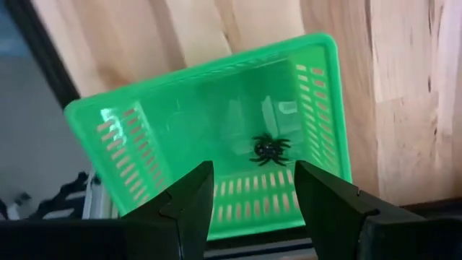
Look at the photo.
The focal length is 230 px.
Question: How far must I translate sideways so my jaws align with the green slotted tray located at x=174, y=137, in centimeters? A rough figure will do. Write numbers in words.
Answer: left by six centimetres

Question: If we only count the gripper's forward direction, how far is the green slotted tray from the fingertips, in centimeters? A rough figure will do. Write numbers in words.
Answer: nine centimetres

